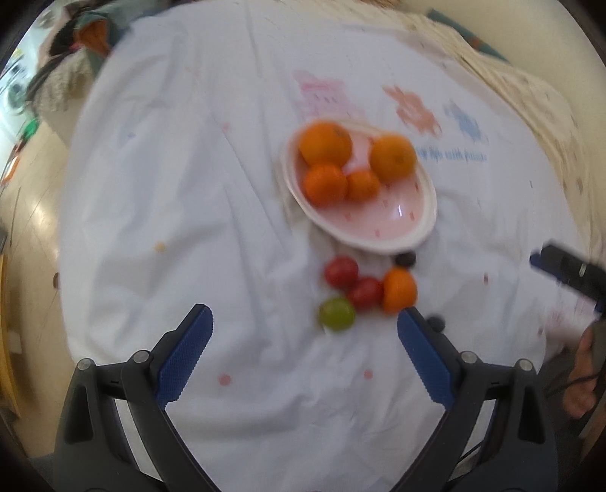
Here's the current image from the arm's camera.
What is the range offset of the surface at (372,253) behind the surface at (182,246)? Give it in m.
About 0.056 metres
